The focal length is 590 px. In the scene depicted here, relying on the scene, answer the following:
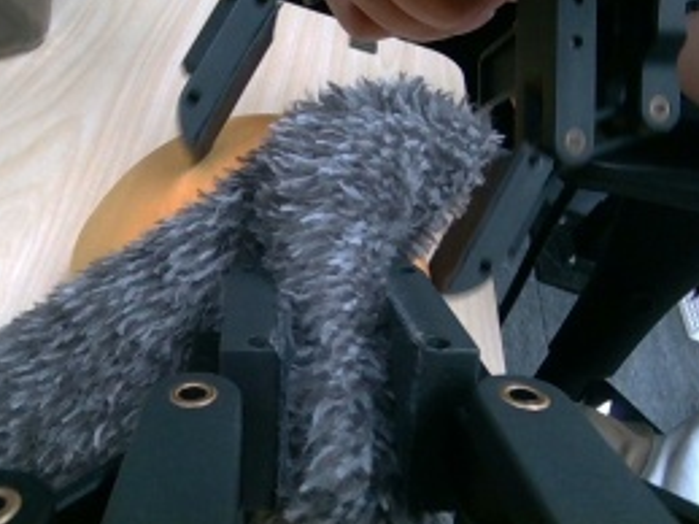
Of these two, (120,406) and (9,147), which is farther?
(9,147)

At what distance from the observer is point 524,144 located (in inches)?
5.80

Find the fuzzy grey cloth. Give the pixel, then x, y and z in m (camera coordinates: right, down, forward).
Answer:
[292, 290], at (-0.009, 0.004, 0.091)

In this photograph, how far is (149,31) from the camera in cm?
36.7

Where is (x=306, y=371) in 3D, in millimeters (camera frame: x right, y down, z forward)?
(-7, 16, 85)

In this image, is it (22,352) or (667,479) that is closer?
(22,352)

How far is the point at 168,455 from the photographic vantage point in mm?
59

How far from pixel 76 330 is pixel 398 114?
0.228ft

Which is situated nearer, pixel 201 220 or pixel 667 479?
pixel 201 220

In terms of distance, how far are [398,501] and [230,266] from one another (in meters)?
0.046

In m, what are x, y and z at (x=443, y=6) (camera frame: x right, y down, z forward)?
(0.028, -0.079, 0.187)

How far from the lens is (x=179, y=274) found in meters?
0.098

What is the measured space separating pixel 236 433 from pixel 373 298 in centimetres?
3.6

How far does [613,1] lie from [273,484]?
0.473 ft

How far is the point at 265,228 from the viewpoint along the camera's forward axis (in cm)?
9.8

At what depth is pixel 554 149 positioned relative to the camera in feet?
0.475

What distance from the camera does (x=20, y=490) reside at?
0.057 m

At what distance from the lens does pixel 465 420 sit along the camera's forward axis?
0.077m
